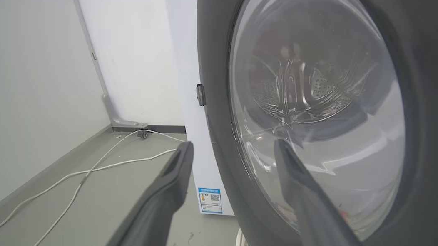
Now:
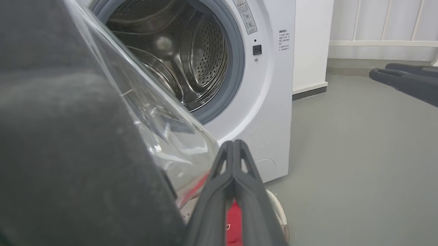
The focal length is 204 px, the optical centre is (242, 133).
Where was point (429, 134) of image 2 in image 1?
out of view
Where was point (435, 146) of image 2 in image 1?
out of view
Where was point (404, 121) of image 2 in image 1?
out of view
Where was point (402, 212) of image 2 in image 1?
out of view
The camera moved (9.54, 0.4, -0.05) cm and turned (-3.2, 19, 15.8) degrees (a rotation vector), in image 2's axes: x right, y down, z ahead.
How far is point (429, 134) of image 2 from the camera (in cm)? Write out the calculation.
In image 1: out of view, so can't triangulate
Depth by eye ≈ 88.4 cm
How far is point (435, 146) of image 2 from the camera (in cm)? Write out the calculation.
In image 1: out of view, so can't triangulate
Depth by eye ≈ 81.4 cm
